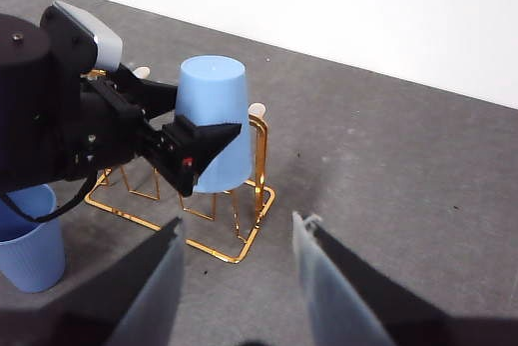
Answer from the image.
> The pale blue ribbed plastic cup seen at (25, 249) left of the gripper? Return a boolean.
true
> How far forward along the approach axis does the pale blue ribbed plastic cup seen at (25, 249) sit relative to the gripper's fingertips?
The pale blue ribbed plastic cup seen at (25, 249): 9.8 inches.
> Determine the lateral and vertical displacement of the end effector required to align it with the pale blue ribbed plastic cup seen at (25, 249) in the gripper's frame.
The sideways and vertical offset from the gripper's axis to the pale blue ribbed plastic cup seen at (25, 249) is 8.3 inches left and 7.1 inches down.
